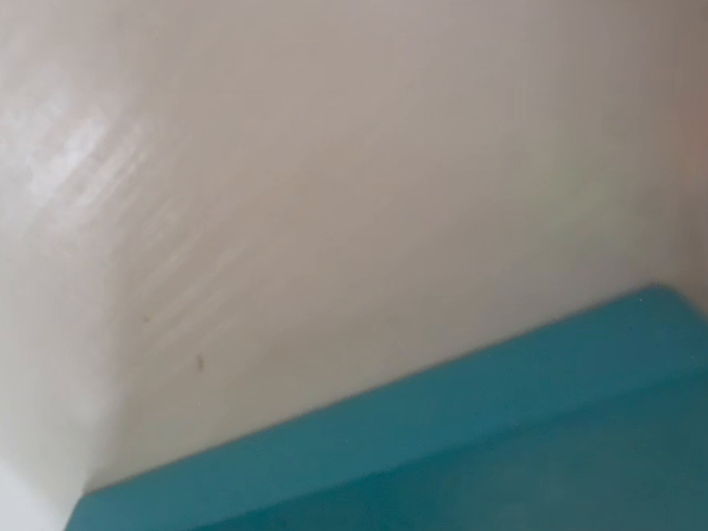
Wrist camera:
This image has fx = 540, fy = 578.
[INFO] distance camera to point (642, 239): 7.1 centimetres.
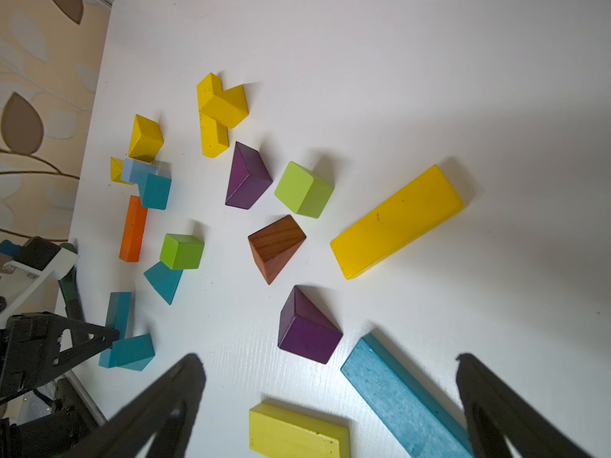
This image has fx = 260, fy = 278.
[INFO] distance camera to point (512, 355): 13.6 centimetres.
